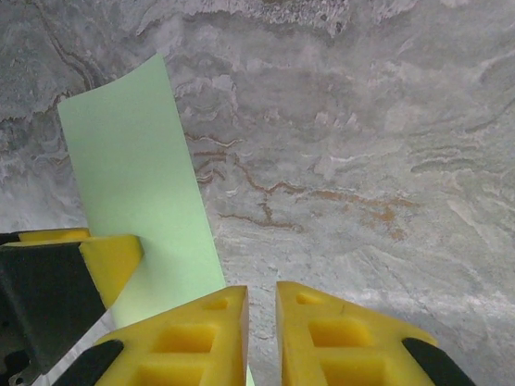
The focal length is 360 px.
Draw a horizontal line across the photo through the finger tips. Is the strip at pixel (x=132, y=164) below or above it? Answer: above
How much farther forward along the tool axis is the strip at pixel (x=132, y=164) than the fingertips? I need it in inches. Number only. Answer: 4.7
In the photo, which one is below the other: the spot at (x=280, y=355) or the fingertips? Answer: the spot at (x=280, y=355)
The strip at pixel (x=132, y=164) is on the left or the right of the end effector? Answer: left
